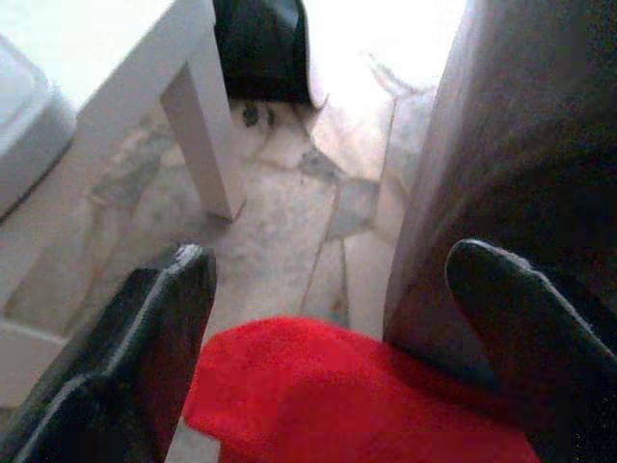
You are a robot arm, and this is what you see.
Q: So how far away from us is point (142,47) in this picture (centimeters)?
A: Approx. 26.6 centimeters.
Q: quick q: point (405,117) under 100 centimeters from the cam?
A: Yes.
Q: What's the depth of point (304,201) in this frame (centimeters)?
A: Approx. 66.4 centimeters.
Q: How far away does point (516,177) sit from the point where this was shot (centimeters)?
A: Approx. 9.8 centimeters.
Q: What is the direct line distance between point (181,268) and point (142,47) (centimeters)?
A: Approx. 24.7 centimeters.
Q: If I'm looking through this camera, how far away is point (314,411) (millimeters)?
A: Approx. 188 millimeters.
